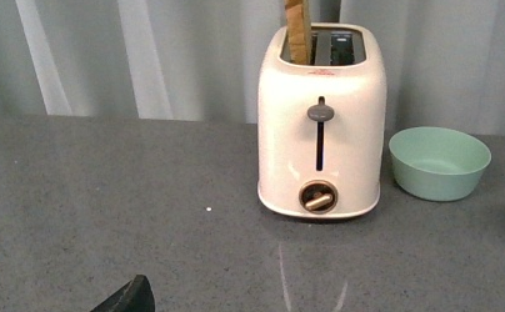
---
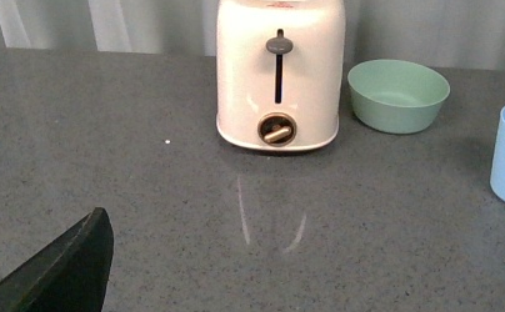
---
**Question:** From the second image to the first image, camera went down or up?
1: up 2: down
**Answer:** 1

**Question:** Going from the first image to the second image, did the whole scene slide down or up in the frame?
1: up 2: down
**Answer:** 1

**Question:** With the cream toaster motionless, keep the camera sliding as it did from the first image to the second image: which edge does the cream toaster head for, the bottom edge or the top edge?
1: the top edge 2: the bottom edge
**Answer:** 1

